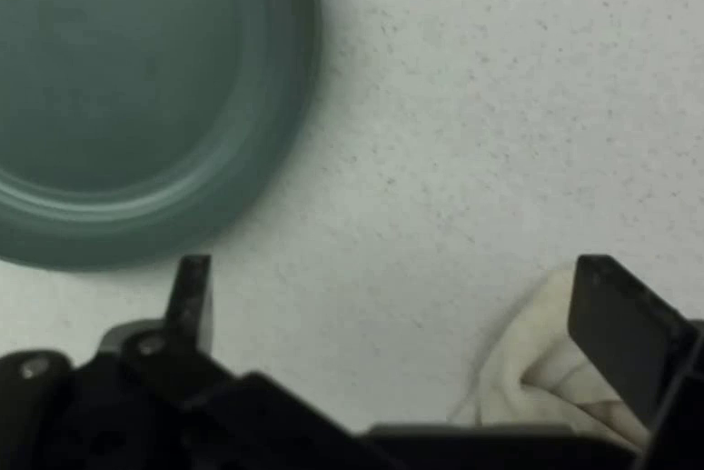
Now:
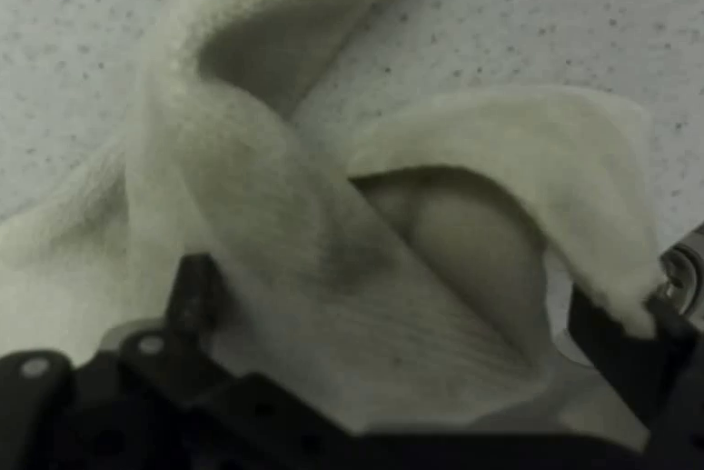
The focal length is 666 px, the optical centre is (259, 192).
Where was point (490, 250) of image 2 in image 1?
hidden
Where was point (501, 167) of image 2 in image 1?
hidden
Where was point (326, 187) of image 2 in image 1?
[571, 406]
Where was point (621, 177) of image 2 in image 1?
hidden
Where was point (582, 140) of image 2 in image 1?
hidden
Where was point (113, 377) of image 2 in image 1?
on the gripper
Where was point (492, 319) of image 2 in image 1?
hidden
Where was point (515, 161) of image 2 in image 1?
hidden
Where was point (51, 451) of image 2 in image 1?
on the gripper
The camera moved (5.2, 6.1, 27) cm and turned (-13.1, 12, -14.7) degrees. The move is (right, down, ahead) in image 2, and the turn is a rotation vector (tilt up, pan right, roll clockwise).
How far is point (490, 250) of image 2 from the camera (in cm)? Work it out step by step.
Match in image 1: hidden, so can't triangulate
Depth by eye ~ 16.1 cm
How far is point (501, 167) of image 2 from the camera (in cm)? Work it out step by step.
Match in image 1: hidden, so can't triangulate
Depth by eye ~ 15.2 cm
